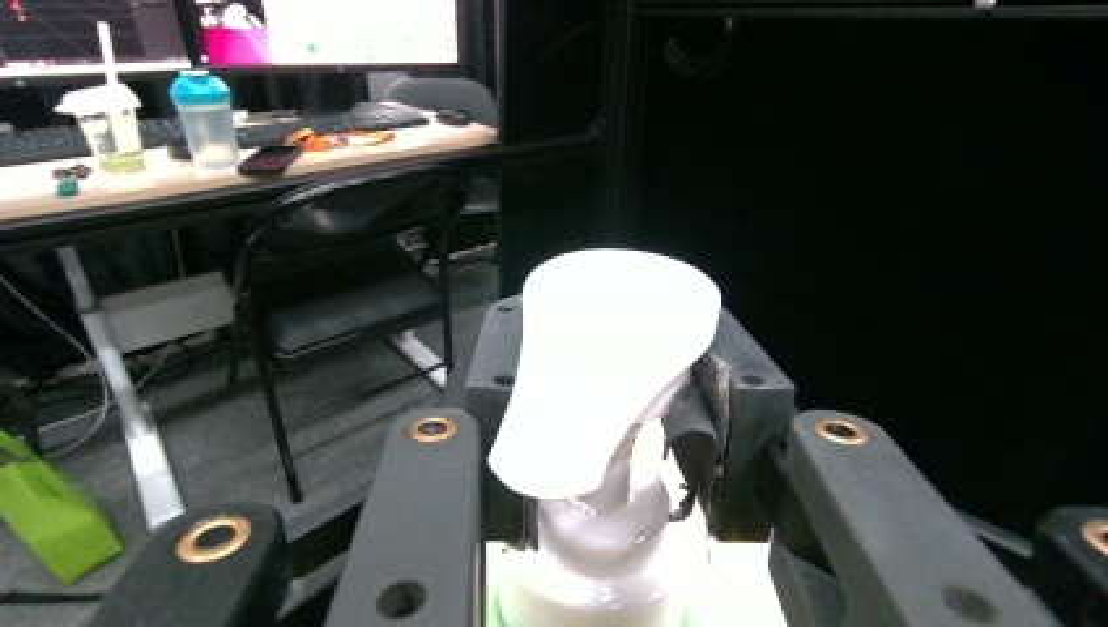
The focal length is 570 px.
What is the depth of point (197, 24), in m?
1.216
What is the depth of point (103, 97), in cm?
92.0
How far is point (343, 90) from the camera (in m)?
1.508
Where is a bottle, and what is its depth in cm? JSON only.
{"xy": [197, 90], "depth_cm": 94.6}
